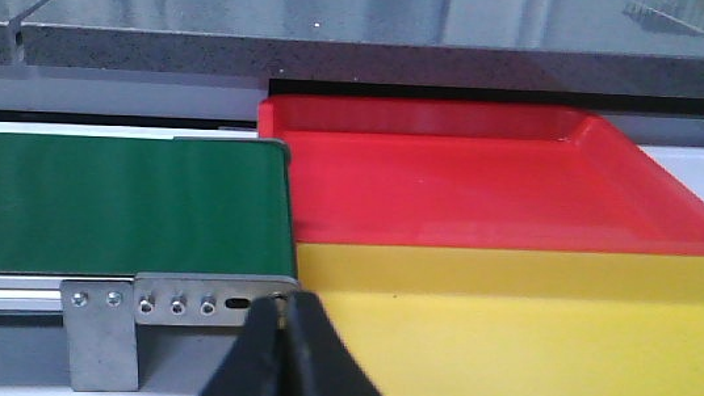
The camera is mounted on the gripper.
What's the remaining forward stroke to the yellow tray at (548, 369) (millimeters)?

199 mm forward.

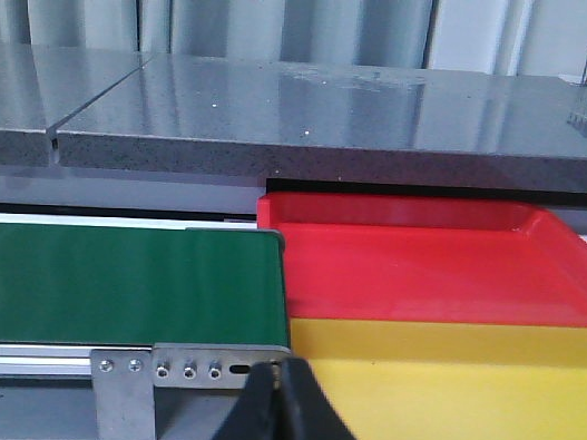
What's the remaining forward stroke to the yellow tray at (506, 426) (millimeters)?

199 mm forward.

